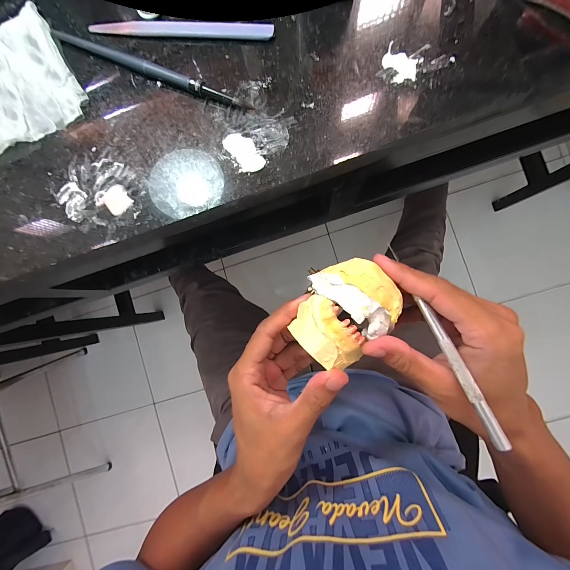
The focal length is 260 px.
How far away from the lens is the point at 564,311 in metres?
0.958

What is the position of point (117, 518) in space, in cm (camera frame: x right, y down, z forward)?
(-66.0, 91.8, 102.5)

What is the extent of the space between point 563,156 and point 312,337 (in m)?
1.201

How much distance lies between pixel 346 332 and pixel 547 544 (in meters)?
0.277

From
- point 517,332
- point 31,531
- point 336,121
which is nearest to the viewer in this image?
point 517,332

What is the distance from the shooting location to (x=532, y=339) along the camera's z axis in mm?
1075

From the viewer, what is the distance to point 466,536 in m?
0.191

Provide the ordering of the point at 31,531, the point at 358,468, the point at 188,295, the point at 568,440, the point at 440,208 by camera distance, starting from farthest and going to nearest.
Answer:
1. the point at 568,440
2. the point at 31,531
3. the point at 440,208
4. the point at 188,295
5. the point at 358,468

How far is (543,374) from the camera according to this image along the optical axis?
1089 mm

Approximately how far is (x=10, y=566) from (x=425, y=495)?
57.63 inches

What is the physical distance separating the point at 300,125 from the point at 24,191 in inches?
8.45

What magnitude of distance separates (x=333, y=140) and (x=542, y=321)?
132.7cm

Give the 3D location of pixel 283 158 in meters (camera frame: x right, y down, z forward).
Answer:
(-0.001, -0.087, 0.180)

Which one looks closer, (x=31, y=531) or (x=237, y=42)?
(x=237, y=42)

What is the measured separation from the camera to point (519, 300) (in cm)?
108.0

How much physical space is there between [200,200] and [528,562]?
0.357 metres

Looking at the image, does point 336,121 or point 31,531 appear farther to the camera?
point 31,531

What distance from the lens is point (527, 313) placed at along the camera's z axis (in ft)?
3.501

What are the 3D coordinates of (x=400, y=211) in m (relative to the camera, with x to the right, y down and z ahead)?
(0.379, -0.240, 0.856)

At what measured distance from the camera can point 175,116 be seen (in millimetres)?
189

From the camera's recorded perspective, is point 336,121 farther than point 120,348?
No

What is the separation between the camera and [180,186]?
18.7 cm

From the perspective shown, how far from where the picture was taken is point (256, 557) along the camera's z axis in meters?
0.199
